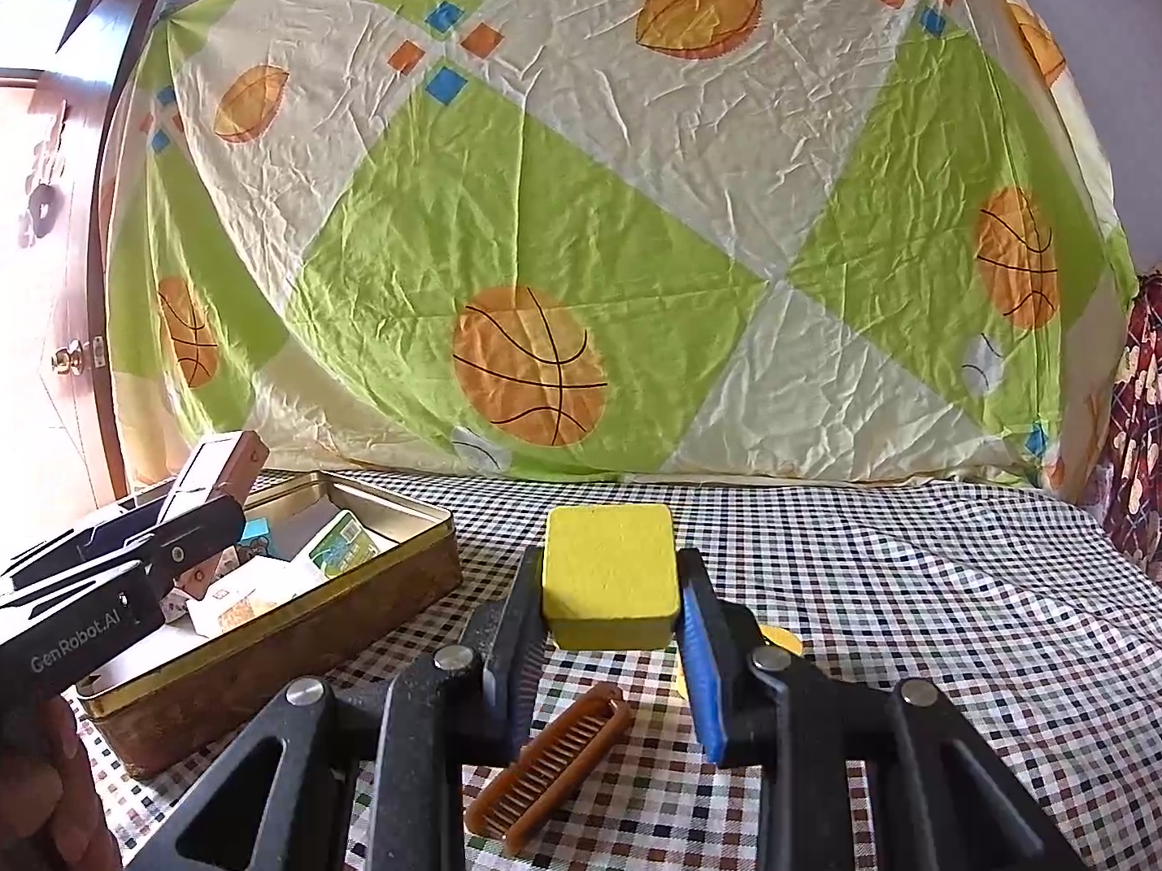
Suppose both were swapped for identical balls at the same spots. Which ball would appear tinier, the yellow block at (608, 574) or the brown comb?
The brown comb.
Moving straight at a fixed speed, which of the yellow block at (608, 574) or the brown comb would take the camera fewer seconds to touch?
The yellow block.
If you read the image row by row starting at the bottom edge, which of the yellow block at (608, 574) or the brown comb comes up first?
The brown comb.
